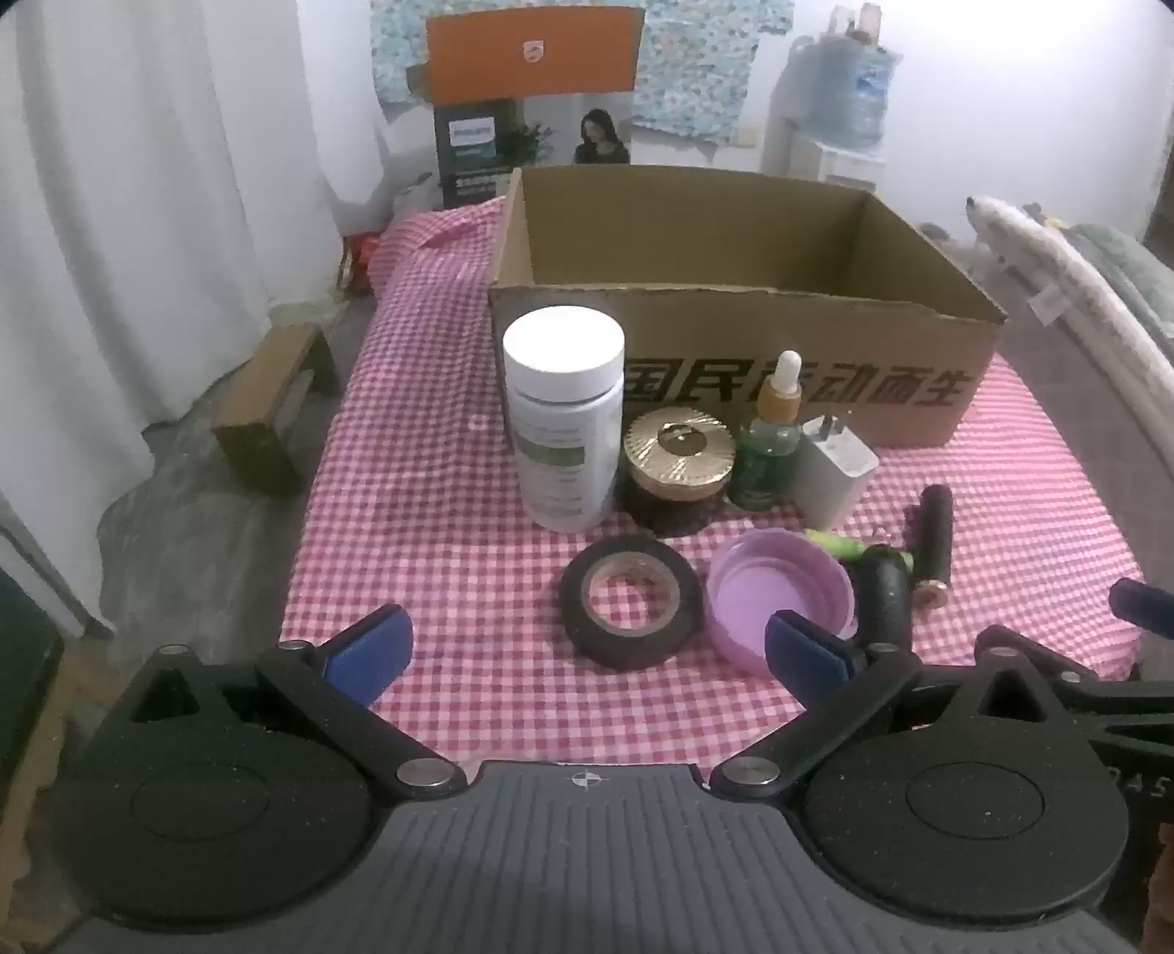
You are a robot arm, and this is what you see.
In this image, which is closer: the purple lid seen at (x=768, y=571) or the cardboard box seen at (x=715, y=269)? purple lid
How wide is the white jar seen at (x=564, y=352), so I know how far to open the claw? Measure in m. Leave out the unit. 0.049
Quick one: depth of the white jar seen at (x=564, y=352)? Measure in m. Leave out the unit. 0.217
